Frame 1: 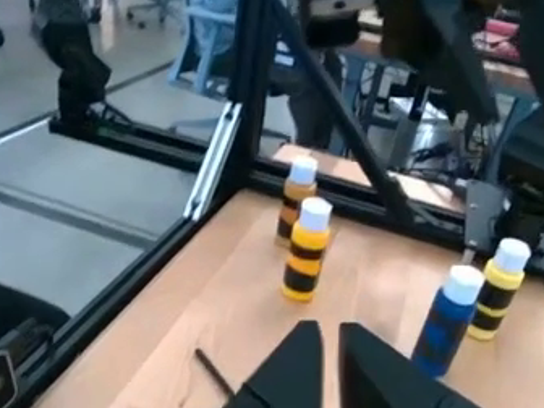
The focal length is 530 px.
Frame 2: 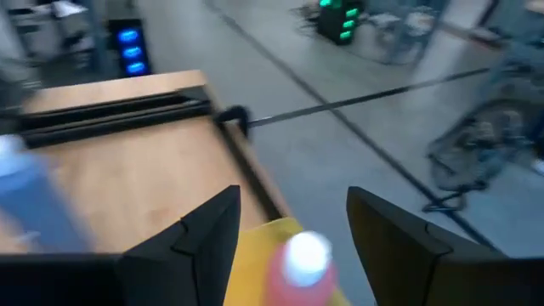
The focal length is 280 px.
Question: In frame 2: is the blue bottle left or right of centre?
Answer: left

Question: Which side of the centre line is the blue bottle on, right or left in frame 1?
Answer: right

